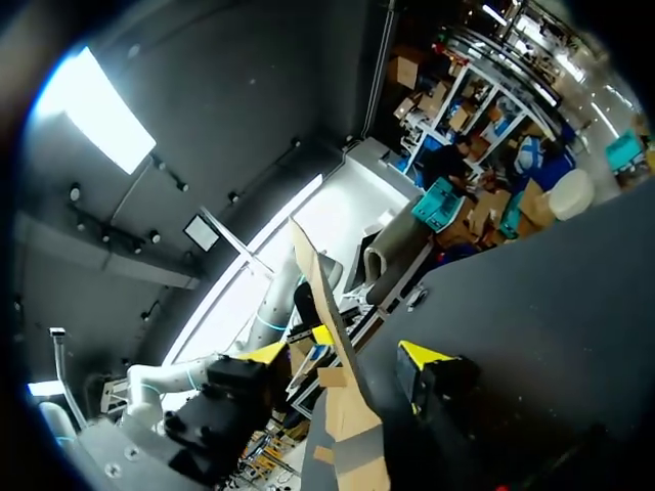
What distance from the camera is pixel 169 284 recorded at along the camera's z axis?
2431mm

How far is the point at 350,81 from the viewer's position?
7.292 ft

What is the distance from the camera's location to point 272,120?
96.83 inches

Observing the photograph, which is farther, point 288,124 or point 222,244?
point 222,244

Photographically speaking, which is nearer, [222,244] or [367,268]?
[367,268]

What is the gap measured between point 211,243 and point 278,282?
1349 millimetres

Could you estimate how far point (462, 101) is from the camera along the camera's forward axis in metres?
1.585

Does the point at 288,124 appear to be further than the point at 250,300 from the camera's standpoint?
No

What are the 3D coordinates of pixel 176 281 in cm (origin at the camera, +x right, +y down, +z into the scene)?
(-252.7, 29.9, 256.2)

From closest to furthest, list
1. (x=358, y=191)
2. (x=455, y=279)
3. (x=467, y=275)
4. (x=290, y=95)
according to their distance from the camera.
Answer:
(x=467, y=275) → (x=455, y=279) → (x=290, y=95) → (x=358, y=191)

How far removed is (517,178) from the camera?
1.585 m

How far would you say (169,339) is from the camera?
286.8 cm

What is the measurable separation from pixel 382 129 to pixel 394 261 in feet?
9.382

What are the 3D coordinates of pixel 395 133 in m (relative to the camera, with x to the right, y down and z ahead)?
(0.963, -2.310, 3.271)

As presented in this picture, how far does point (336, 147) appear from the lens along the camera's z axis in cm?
354.6

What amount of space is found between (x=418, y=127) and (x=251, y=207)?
2.886m

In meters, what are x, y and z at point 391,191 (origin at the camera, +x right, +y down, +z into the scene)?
(0.865, -1.229, 3.542)

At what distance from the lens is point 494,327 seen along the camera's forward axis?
25.8cm

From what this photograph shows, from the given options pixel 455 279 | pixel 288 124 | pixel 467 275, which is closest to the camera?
pixel 467 275

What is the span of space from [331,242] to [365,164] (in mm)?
1559

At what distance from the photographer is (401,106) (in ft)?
6.764

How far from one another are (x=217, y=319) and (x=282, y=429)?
207.4cm

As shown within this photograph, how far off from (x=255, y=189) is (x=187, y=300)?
2.304 metres
